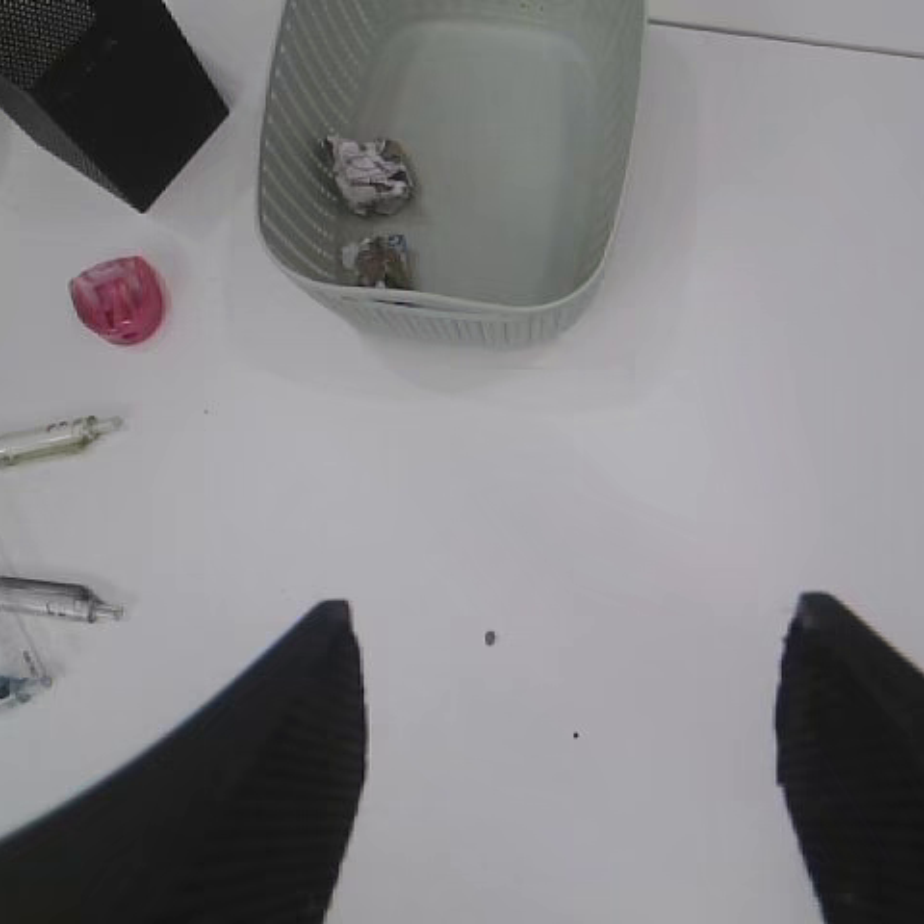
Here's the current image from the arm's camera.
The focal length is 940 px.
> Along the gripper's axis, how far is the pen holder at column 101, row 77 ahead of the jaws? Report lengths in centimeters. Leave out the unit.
34
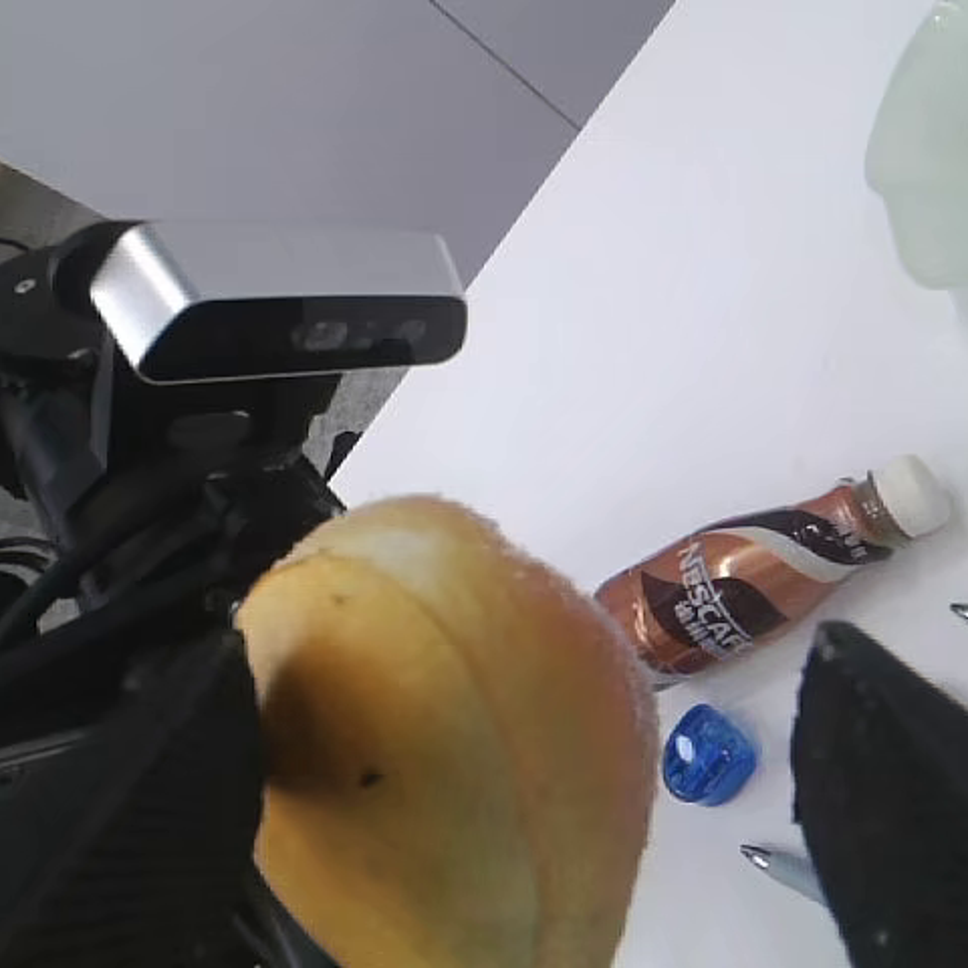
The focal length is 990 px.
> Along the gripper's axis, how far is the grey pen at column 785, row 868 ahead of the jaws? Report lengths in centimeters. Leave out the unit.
20
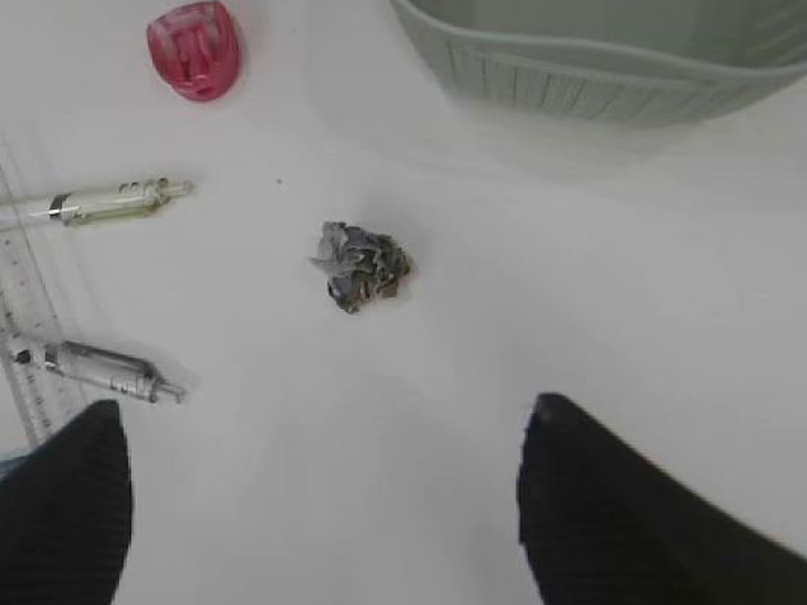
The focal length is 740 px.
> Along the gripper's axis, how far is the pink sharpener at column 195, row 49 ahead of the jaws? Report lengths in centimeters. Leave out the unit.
23
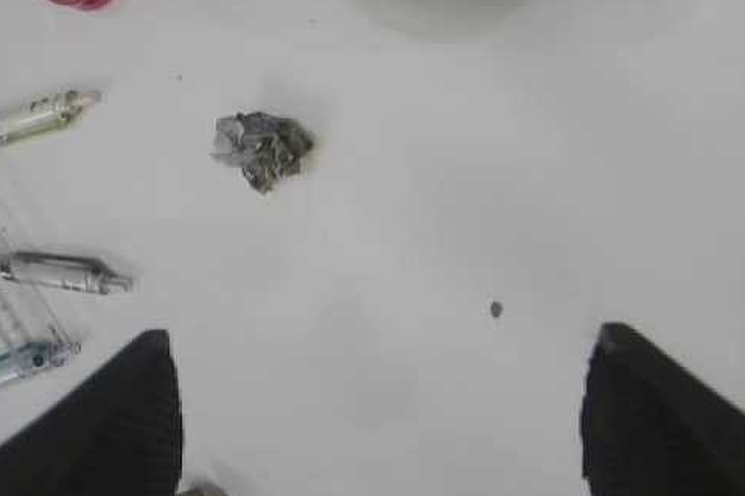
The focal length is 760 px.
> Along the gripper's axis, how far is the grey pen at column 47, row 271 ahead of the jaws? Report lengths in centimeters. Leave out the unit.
22
